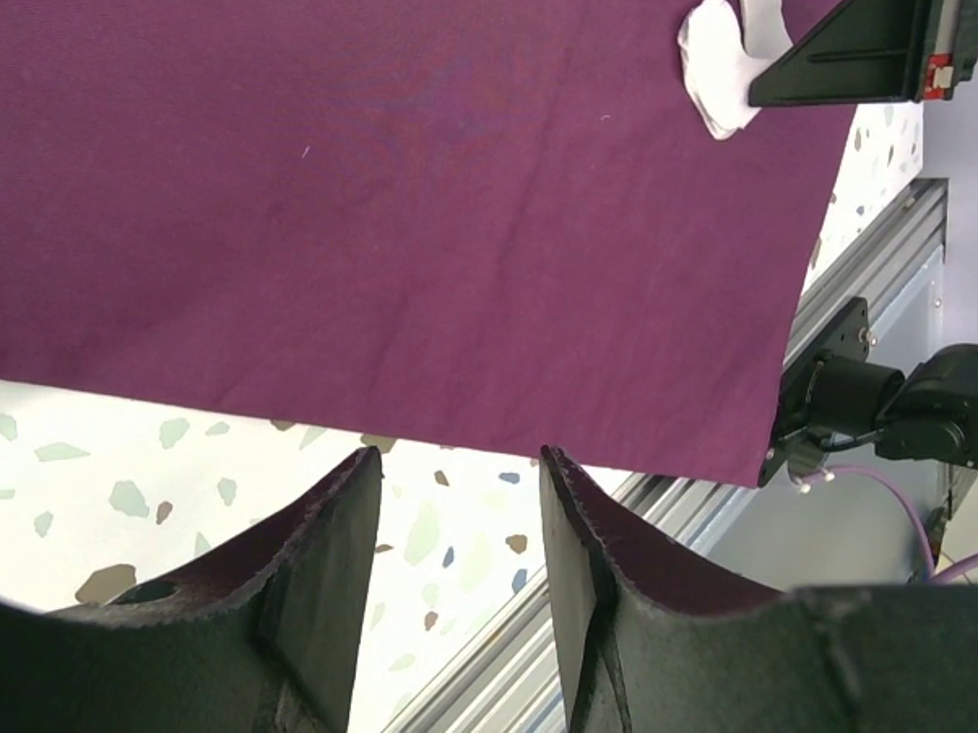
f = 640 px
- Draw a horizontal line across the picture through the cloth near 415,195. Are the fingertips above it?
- No.
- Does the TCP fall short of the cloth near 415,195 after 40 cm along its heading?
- no
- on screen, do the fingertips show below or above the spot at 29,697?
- In the photo, the fingertips are above the spot at 29,697.
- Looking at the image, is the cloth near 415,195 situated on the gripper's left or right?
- Confirmed: left.
